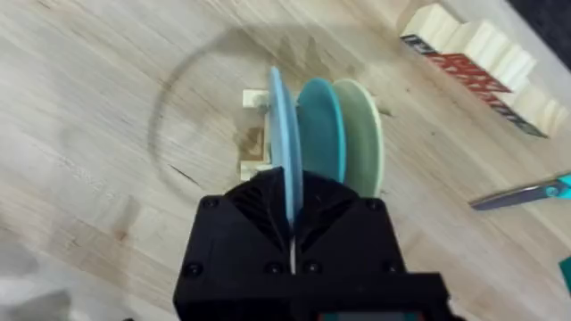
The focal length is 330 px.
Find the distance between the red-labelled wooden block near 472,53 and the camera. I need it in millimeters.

256

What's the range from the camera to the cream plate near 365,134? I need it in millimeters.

213

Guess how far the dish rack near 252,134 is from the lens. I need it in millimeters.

305

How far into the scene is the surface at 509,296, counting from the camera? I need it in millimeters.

402

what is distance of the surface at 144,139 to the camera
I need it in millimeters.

292

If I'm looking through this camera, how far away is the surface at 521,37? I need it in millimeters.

316

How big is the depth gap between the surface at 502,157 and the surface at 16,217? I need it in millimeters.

59

